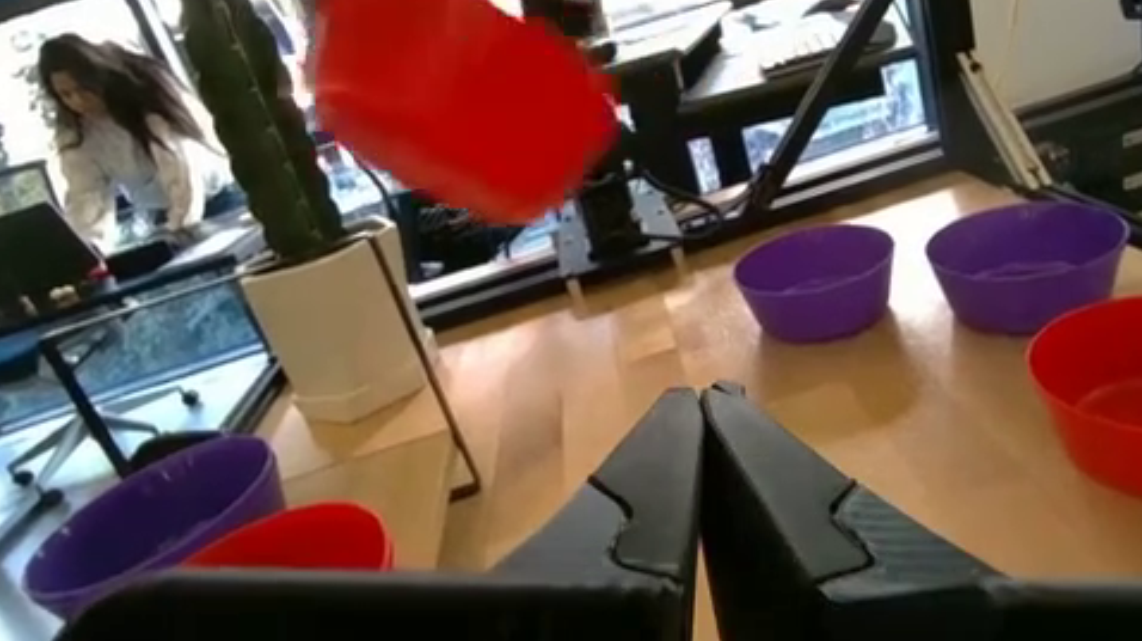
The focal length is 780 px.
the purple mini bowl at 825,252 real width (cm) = 11.5
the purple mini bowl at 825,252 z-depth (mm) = 616
